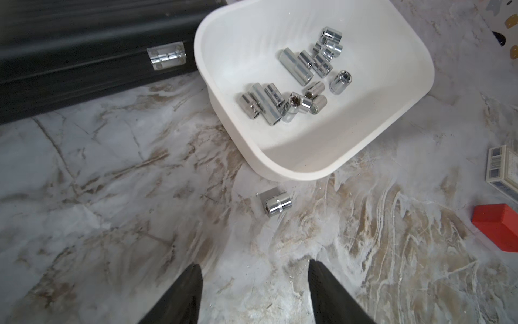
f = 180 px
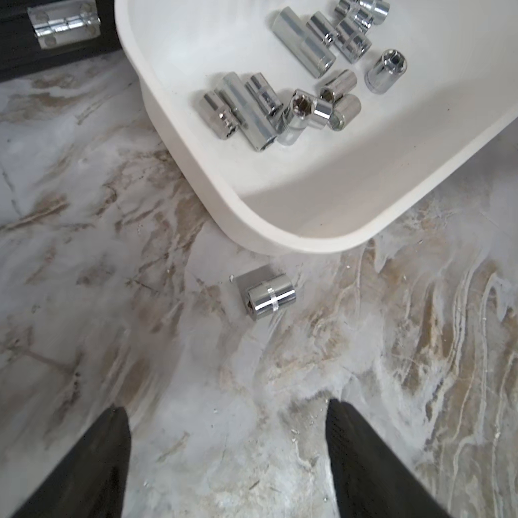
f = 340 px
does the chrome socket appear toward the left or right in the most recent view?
right
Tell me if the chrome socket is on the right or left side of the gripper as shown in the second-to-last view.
right
